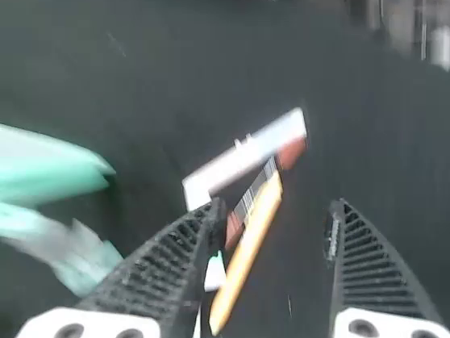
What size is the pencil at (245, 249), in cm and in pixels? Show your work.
Real size ≈ 14.6 cm
Endpoints: (211, 329), (278, 175)
Size in pixels = sqrt((278 - 211)^2 + (329 - 175)^2) = 168 px
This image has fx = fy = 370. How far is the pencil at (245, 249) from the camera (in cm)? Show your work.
Depth = focal length * real size / size in pixels = 370 * 14.6 / 168 = 32.2 cm
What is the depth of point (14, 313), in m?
0.28
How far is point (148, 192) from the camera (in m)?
0.33
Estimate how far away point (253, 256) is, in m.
0.33
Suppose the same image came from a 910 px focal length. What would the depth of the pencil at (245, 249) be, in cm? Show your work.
Depth = focal length * real size / size in pixels = 910 * 14.6 / 168 = 79.1 cm
